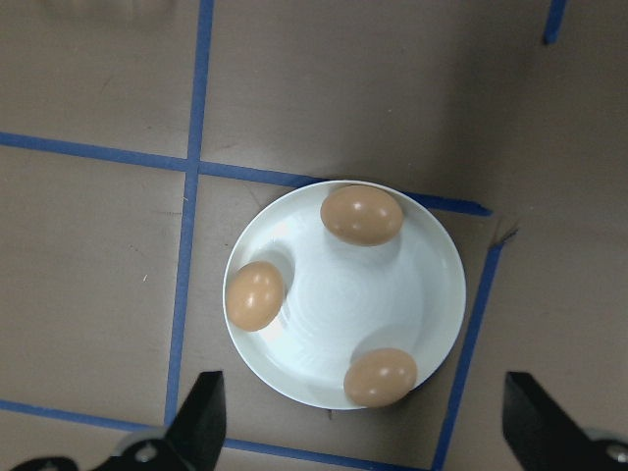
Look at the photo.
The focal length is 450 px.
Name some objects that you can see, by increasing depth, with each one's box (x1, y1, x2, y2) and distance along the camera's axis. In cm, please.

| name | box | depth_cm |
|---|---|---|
| brown egg | [320, 185, 403, 246] | 31.1 |
| brown egg | [226, 261, 285, 332] | 32.2 |
| brown egg | [343, 348, 417, 407] | 33.7 |
| white plate | [223, 181, 465, 409] | 36.2 |

